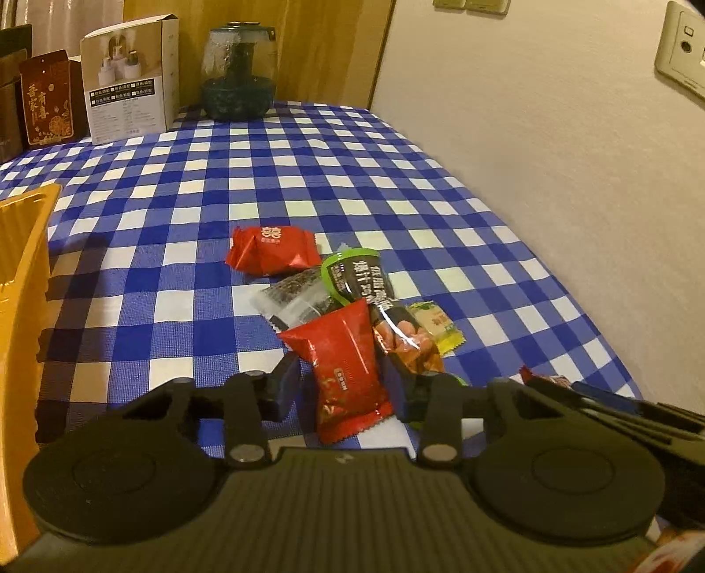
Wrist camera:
is the camera less than 0.5 m away from the spot at (105, 213)
Format: JSON
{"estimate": true}
The spot at (212, 436) or the spot at (202, 311): which one is nearer the camera? Format: JSON
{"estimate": "spot at (212, 436)"}
Does the spot at (317, 103) lie farther from the camera than the spot at (236, 114)? Format: JSON
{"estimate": true}
In this picture, how far from the camera is the spot at (594, 231), in metres? A rough figure will do. Format: JSON
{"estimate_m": 0.25}
depth of the spot at (487, 310)
I need it in metres. A rough figure will do. Format: JSON
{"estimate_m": 0.25}
